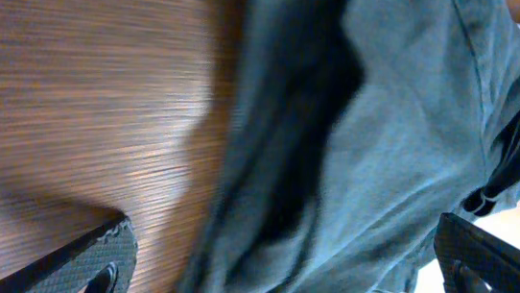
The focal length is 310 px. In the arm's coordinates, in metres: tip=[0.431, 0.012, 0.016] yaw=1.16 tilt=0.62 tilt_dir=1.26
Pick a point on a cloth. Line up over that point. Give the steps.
Cloth: at (393, 68)
Going straight down, the gripper lands at: (256, 202)
Offset right in the image ≈ 0.059 m
Offset up in the image ≈ 0.041 m
Image right, in the arm's axes = (cos(yaw), sin(yaw)) = (cos(1.16), sin(1.16)) = (0.399, 0.917)
Image up, in the arm's axes = (-sin(yaw), cos(yaw)) = (-0.917, 0.399)
Move = offset right · image right + offset up · image up = 0.059 · (0.399, 0.917) + 0.041 · (-0.917, 0.399) = (-0.014, 0.070) m
New position = tip + move = (0.431, 0.012) + (-0.014, 0.070) = (0.417, 0.082) m
Distance to move = √((-0.014)² + 0.070²) = 0.071 m
Already lined up (within 0.02 m)? 0.071 ≥ 0.02, so no
